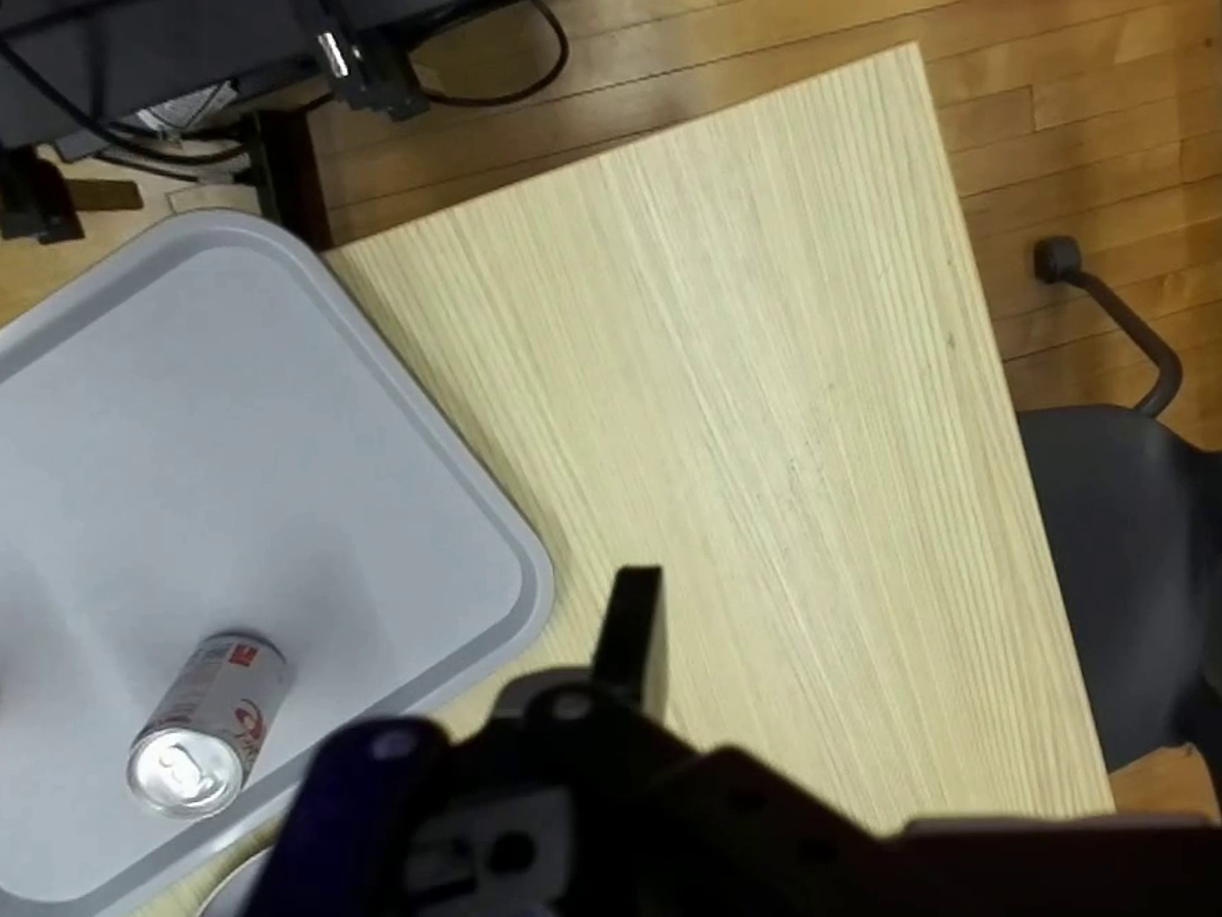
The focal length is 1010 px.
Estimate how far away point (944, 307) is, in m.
0.626
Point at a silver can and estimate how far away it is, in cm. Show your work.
Pixel: (223, 704)
Edge pixels: (161, 812), (257, 640)
Size in the image = sqrt((257 - 161)**2 + (812 - 640)**2) = 197 px
Real size ~ 10.5 cm
Distance = focal length * real size / size in the image = 1010 * 10.5 / 197 = 53.8 cm
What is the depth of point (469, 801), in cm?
10.3
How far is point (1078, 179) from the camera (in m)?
1.487
